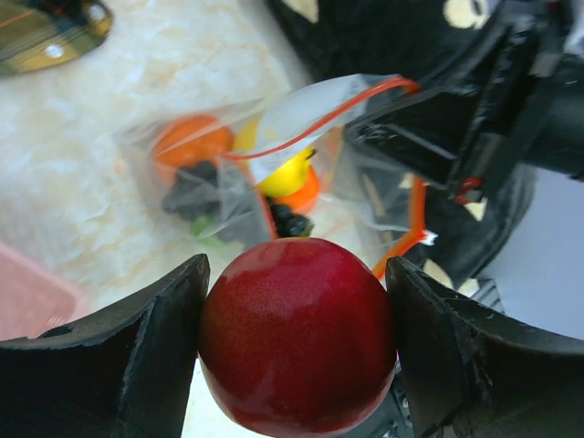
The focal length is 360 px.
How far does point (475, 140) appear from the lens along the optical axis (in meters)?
0.187

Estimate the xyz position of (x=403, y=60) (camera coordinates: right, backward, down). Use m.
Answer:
(0.133, -0.441, -0.198)

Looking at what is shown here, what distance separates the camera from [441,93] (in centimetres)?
19.4

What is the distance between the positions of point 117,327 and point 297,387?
5.7cm

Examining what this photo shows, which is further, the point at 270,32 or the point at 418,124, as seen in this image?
the point at 270,32

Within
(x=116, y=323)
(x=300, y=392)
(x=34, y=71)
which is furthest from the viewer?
(x=34, y=71)

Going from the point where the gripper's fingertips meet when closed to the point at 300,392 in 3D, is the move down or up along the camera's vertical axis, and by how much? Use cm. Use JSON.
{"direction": "down", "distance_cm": 3.3}

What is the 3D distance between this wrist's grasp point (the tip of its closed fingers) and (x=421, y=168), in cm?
12.3

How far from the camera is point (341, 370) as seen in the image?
110 mm

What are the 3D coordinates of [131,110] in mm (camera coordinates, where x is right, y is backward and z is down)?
(-170, -366, -112)

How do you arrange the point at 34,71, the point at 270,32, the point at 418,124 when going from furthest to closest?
the point at 270,32
the point at 34,71
the point at 418,124

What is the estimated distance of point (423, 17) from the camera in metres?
0.427

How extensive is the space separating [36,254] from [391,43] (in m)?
0.440

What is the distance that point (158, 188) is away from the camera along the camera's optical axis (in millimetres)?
367

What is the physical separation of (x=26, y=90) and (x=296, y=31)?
326 millimetres

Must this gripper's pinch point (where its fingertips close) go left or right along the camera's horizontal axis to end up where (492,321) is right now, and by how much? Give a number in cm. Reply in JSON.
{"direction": "right", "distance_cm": 4.4}

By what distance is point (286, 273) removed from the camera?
121 millimetres

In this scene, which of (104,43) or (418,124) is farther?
(104,43)

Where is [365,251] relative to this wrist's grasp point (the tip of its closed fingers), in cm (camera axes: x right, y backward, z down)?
(10.4, -39.4, 2.9)

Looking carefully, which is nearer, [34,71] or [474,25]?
[34,71]

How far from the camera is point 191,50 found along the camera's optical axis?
0.425 m

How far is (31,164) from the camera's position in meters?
0.302

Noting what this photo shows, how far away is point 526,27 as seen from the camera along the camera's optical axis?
0.150 metres

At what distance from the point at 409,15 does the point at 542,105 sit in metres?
0.334

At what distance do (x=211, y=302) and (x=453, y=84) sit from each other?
0.158 metres

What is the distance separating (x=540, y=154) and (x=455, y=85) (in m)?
0.057

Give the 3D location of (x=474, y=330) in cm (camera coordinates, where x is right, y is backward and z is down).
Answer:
(3.7, -7.4, 2.3)
